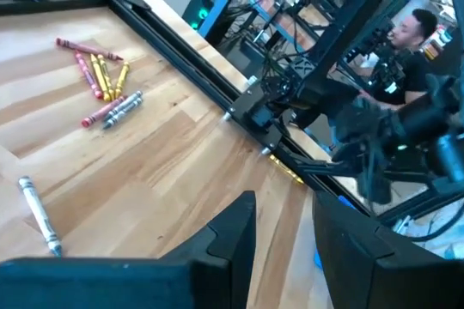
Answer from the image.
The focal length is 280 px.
the grey crayon at [38, 214] horizontal side vs hand: Left
approach-axis distance from the jaw tips to the grey crayon at [38, 214]: 5.3 in
